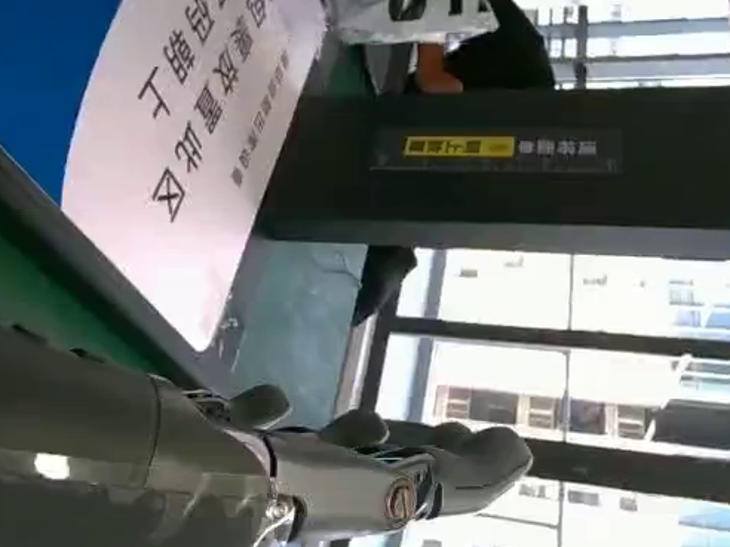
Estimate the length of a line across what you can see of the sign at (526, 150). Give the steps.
True span ~ 17.8 cm
Edge pixels: (377, 150), (620, 150)
Apparent span = 620 - 377 = 243 px
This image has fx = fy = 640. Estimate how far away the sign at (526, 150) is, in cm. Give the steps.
Depth = focal length * true span / apparent span = 640 * 17.8 / 243 = 46.9 cm
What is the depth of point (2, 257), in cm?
28.5
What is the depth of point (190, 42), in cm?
37.4
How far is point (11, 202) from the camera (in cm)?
26.4
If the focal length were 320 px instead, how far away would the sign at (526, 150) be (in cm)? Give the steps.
Depth = focal length * true span / apparent span = 320 * 17.8 / 243 = 23.4 cm
